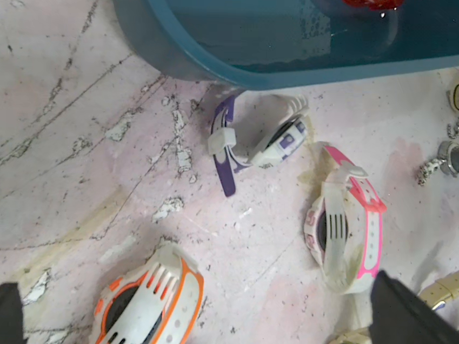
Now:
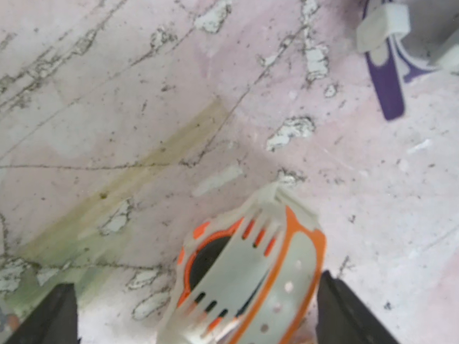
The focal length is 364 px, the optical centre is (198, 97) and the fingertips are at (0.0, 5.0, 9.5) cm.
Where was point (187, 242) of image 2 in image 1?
[105, 294]
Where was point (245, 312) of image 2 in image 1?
out of view
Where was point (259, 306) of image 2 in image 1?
[159, 336]
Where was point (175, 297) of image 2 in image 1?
[93, 340]
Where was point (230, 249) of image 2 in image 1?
[137, 296]
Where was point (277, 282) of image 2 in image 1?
[172, 316]
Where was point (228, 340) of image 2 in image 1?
out of view
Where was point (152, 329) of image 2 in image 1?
out of view
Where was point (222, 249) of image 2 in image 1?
[132, 297]
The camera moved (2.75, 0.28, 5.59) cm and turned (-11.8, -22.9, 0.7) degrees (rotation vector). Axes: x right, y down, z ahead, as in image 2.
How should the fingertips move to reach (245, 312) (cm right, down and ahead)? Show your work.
Same point in image 1: out of view, so can't triangulate
Depth ≈ 9.3 cm
Right of the camera ≈ 1.2 cm
Down from the camera ≈ 5.1 cm
Offset = (right, down, depth) - fingertips = (1.2, 5.1, 9.3) - (0.0, 5.0, 9.5) = (1.2, 0.1, -0.2) cm
Between the fingers? yes
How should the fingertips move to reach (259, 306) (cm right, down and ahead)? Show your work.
Same point in image 1: (159, 336)
Lens distortion: small, but non-square pixels can throw off triangulation
Depth ≈ 9.0 cm
Right of the camera ≈ 1.5 cm
Down from the camera ≈ 4.8 cm
Offset = (right, down, depth) - fingertips = (1.5, 4.8, 9.0) - (0.0, 5.0, 9.5) = (1.5, -0.2, -0.5) cm
Between the fingers? yes
